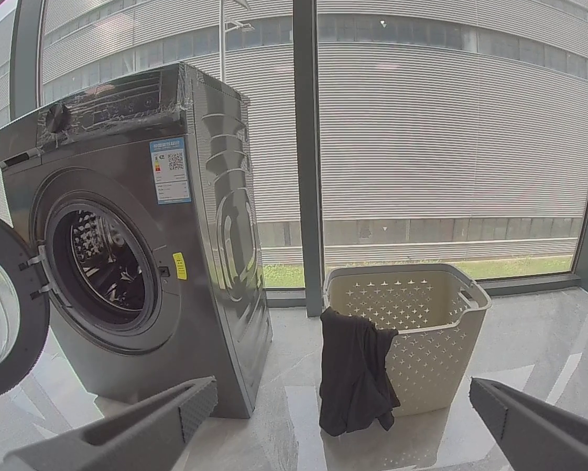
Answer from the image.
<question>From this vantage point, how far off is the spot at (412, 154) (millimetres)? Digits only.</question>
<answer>979</answer>
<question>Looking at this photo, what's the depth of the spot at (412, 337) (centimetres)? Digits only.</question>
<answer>51</answer>
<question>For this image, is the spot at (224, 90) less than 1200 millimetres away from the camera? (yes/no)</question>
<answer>yes</answer>
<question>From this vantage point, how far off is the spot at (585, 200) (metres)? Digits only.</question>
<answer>0.92</answer>
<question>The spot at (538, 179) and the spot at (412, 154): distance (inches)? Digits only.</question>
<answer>26</answer>
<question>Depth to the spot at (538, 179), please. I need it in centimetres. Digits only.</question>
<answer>93</answer>
